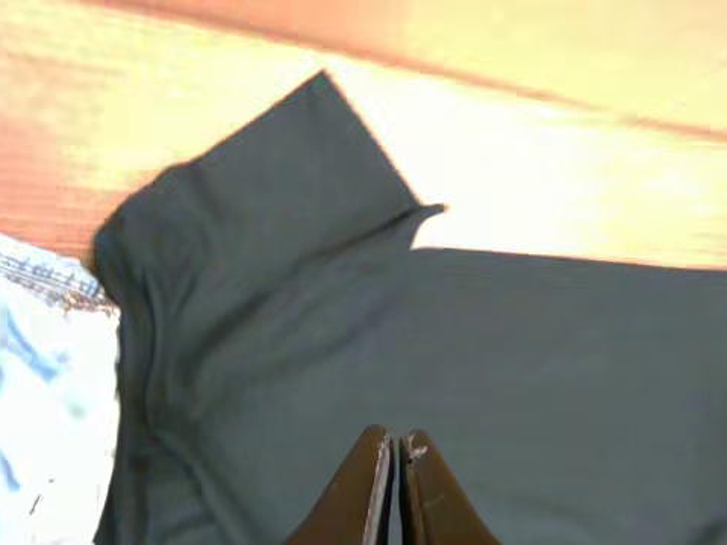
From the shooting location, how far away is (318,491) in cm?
33.7

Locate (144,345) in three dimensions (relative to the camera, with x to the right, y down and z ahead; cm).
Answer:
(-14.0, 4.7, 32.4)

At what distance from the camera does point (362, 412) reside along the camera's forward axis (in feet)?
1.148

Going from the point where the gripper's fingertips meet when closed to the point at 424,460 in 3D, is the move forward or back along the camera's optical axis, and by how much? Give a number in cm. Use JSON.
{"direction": "back", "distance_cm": 1.9}

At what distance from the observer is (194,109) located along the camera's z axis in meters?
0.352

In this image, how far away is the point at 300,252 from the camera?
356 mm

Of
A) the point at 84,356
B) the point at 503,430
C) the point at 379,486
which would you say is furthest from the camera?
the point at 503,430

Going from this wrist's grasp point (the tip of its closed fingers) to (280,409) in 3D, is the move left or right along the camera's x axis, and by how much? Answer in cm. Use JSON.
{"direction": "left", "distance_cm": 6.1}

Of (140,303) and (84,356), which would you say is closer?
(84,356)

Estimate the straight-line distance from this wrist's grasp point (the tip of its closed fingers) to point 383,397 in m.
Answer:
0.266

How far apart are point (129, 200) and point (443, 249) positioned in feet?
0.730

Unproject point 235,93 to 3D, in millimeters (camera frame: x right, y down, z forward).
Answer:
(-91, -129, 360)

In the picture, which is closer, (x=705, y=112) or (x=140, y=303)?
(x=140, y=303)

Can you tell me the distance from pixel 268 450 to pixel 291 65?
276 mm

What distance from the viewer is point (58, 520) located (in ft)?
0.895

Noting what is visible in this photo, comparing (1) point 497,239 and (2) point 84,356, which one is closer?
(2) point 84,356

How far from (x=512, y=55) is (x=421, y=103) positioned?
7.7cm

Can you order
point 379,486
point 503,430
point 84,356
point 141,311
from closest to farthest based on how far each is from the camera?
point 379,486
point 84,356
point 141,311
point 503,430

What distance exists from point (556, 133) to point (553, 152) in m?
0.017

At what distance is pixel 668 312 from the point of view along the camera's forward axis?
0.418m

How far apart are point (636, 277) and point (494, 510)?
9.11 inches

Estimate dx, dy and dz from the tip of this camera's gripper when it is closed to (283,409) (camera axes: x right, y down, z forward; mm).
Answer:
(-59, 59, 244)

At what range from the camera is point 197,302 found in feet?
1.104

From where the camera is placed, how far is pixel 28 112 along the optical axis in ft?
1.081

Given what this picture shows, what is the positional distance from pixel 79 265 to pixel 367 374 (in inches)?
7.75

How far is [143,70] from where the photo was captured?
348 mm

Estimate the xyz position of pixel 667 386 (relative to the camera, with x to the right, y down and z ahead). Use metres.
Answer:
(0.264, 0.100, 0.408)
